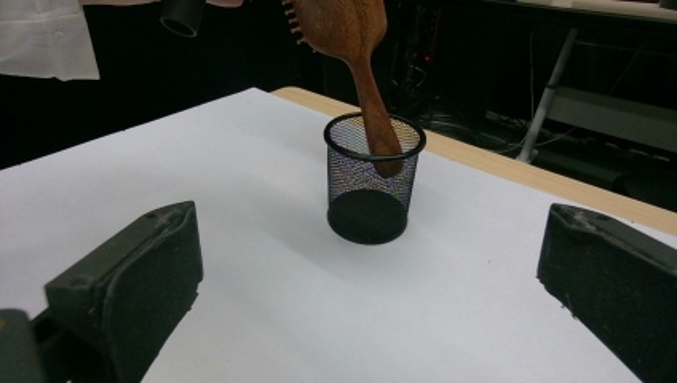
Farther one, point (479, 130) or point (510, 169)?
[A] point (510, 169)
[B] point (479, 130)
B
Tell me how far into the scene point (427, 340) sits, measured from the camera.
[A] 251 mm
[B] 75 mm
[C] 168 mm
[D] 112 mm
A
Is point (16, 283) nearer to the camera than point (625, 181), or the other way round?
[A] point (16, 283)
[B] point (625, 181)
A
